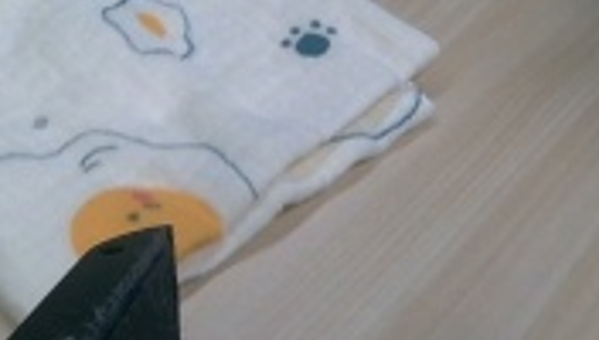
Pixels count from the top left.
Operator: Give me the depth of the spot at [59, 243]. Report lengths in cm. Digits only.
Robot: 18.4
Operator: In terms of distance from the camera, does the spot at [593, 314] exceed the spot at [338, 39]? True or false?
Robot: false
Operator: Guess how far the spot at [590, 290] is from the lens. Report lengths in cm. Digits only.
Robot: 20.8
